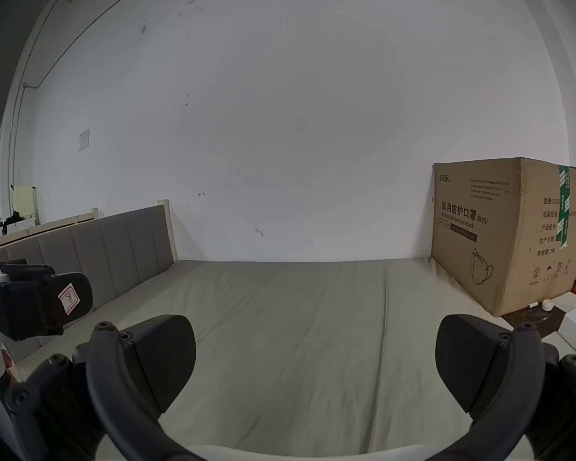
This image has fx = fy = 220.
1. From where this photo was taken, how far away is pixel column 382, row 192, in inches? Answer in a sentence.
Pixel column 382, row 192 has a depth from the camera of 39 in.
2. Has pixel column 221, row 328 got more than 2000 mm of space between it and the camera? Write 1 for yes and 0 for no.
0
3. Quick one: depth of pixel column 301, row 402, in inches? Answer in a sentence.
The depth of pixel column 301, row 402 is 14 in.
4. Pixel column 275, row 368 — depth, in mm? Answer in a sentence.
From the viewpoint of this photo, pixel column 275, row 368 is 459 mm away.
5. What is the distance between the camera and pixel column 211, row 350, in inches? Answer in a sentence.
The depth of pixel column 211, row 350 is 21 in.
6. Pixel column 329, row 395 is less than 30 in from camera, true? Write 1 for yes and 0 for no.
1
